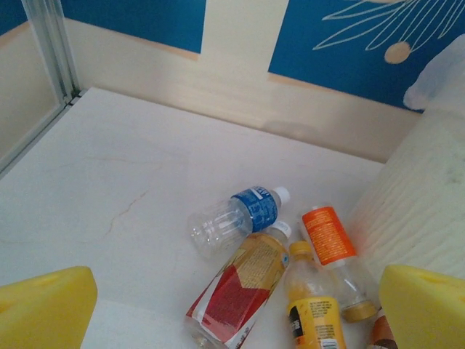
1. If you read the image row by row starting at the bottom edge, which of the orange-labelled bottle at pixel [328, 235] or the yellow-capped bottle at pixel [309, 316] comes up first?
the yellow-capped bottle
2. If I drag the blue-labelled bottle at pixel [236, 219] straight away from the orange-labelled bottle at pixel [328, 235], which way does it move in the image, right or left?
left
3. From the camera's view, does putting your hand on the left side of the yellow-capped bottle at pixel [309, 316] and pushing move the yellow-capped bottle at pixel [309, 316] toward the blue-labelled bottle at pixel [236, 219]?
no
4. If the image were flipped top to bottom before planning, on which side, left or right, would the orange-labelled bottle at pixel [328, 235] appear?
right
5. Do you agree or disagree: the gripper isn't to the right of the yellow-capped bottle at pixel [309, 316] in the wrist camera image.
agree
